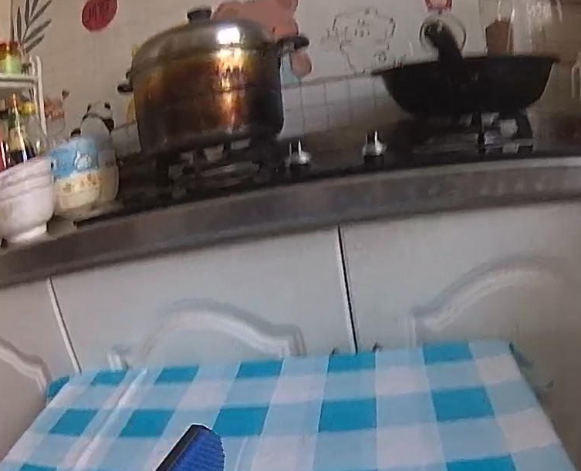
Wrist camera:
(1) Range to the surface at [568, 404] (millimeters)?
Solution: 557 mm
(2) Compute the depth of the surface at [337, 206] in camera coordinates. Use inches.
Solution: 20.2 in
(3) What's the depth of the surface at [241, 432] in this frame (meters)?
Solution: 0.443 m
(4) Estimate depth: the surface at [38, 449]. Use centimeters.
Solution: 45.8 cm
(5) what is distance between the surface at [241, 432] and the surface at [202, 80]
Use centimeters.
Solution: 49.3 cm
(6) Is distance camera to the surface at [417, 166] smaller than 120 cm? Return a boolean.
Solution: true
